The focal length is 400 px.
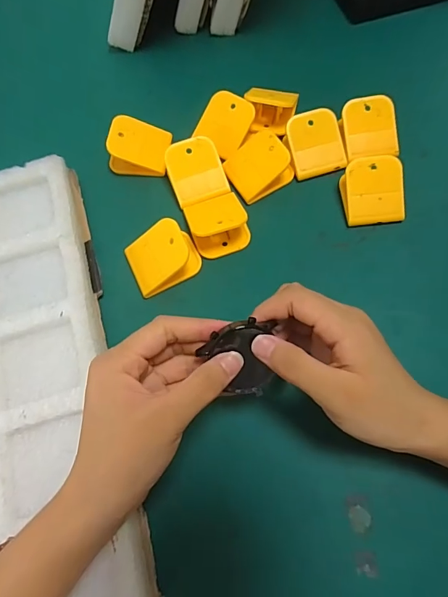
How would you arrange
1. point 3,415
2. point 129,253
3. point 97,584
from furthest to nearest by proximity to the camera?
point 129,253, point 3,415, point 97,584

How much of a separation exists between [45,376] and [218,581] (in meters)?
0.180

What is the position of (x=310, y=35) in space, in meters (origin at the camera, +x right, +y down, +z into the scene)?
(0.096, -0.294, 0.434)

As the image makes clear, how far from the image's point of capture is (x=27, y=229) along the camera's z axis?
0.326 metres

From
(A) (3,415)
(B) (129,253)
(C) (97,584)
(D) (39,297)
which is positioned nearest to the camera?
(C) (97,584)

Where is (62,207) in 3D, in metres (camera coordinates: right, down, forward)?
(-0.132, -0.075, 0.329)

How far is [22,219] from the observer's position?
1.082 ft

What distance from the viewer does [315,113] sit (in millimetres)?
347

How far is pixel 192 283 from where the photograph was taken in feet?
1.792

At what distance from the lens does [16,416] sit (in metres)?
0.270

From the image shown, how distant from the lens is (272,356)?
22.5 centimetres

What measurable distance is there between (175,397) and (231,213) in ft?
0.568

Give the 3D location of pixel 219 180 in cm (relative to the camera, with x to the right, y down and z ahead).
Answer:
(-0.4, -10.6, 35.2)

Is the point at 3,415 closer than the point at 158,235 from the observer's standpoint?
Yes

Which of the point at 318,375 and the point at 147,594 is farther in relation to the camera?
the point at 147,594

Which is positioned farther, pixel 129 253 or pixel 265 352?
pixel 129 253

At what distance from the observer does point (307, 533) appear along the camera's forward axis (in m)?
0.262

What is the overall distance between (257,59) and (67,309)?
13.96 inches

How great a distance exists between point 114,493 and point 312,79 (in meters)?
0.462

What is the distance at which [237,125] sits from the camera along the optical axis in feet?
1.192

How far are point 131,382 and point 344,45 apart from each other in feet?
1.435

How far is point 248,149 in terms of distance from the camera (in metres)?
0.354

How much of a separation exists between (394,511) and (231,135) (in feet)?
1.076
